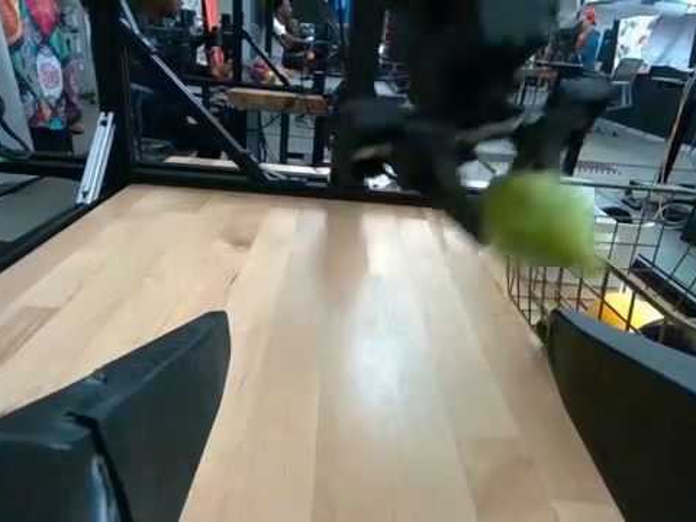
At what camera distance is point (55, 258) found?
465 millimetres

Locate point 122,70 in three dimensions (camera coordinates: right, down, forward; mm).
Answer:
(-316, -267, 650)

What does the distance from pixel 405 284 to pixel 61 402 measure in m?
0.443

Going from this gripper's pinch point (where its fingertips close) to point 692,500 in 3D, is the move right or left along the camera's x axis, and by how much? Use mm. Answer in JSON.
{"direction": "right", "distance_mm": 42}

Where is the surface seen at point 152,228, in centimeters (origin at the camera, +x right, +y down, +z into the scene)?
(-23.2, -3.9, 55.6)

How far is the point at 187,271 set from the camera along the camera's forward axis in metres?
0.469

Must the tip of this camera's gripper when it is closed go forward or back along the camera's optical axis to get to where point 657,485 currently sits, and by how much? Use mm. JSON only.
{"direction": "back", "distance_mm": 34}

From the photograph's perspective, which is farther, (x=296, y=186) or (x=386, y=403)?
(x=296, y=186)

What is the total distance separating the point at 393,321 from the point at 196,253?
0.229 m

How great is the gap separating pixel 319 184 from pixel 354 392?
1.469 feet

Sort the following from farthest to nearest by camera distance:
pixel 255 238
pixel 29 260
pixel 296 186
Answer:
pixel 296 186 > pixel 255 238 > pixel 29 260

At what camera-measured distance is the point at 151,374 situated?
0.074 m

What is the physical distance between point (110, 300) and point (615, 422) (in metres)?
0.412

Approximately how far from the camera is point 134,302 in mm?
408

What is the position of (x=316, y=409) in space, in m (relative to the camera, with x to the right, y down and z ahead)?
(-0.021, 0.100, 0.318)

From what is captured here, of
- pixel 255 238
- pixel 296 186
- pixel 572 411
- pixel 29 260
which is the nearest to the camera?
pixel 572 411

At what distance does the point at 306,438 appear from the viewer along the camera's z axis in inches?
11.59

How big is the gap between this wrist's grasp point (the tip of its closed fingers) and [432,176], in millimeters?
199

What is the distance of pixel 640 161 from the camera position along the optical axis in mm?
3593

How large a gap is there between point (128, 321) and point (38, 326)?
6.6cm

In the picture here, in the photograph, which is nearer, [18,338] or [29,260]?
[18,338]

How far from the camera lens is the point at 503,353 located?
406mm

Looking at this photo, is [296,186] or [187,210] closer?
[187,210]

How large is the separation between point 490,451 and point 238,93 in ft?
5.231

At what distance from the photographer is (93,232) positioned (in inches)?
20.72

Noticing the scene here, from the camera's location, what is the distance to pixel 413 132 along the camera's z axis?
287mm

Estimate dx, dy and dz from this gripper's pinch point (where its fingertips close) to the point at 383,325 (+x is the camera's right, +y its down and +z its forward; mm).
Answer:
(23, 39, 312)
